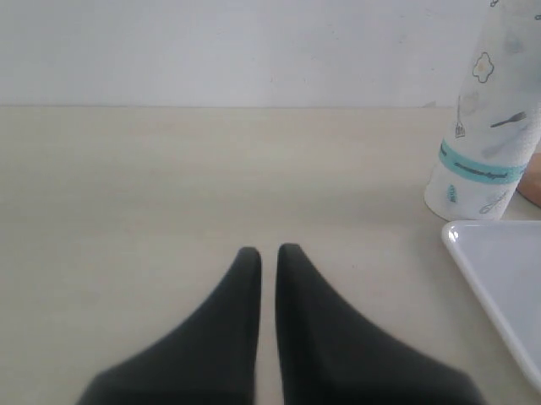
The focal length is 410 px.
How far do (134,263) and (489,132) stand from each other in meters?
0.338

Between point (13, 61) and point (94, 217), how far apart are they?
337 millimetres

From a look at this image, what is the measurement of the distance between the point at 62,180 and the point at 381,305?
14.72 inches

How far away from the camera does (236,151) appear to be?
55.6 centimetres

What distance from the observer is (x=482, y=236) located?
41.7 centimetres

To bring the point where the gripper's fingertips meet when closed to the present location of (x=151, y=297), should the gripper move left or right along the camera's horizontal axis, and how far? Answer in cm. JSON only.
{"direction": "left", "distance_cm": 9.8}

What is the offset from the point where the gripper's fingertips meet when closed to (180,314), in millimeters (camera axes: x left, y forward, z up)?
(72, 211, -72)

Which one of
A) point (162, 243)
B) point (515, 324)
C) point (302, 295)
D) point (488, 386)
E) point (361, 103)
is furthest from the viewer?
point (361, 103)

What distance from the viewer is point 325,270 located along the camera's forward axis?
1.236ft

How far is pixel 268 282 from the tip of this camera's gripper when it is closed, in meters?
0.250

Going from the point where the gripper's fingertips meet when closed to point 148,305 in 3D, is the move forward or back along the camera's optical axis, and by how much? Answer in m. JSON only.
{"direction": "forward", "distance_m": 0.218}

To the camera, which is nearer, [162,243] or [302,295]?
[302,295]

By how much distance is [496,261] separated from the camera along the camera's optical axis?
391 mm

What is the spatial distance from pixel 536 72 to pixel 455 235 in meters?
0.162

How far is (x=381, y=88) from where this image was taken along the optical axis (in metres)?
0.680

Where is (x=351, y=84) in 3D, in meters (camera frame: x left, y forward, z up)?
(-0.133, 0.672, 0.160)

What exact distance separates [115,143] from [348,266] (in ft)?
1.177

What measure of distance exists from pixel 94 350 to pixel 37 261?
4.74 inches

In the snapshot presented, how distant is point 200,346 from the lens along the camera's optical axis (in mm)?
65

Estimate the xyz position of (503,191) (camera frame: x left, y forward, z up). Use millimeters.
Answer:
(-228, 409, -8)

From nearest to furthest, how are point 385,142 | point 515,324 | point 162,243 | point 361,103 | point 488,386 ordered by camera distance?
point 488,386 < point 515,324 < point 162,243 < point 385,142 < point 361,103

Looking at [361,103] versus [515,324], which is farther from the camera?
[361,103]

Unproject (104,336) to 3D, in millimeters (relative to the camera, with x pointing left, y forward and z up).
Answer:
(122, 312, -114)

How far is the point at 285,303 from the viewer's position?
9.8 centimetres

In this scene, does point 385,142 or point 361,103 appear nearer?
point 385,142

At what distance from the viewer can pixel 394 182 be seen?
1.661ft

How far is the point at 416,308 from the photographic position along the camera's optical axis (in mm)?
344
